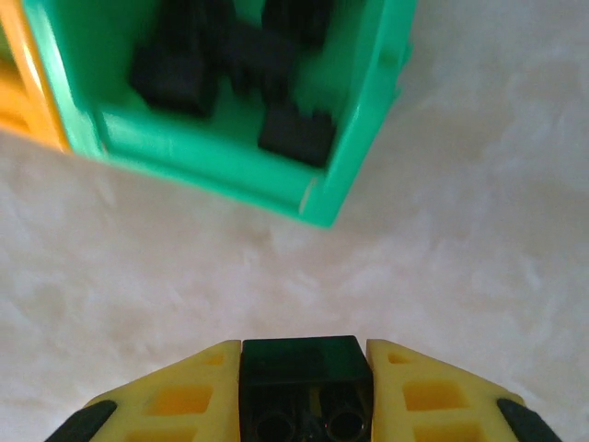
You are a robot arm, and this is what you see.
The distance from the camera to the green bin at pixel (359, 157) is 0.13 m.
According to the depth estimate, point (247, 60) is 0.16 m from the camera.
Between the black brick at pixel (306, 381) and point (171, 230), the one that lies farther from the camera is point (171, 230).
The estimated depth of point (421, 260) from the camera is 0.19 m.
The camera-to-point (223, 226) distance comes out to 0.19 m.
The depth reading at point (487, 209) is 0.19 m.
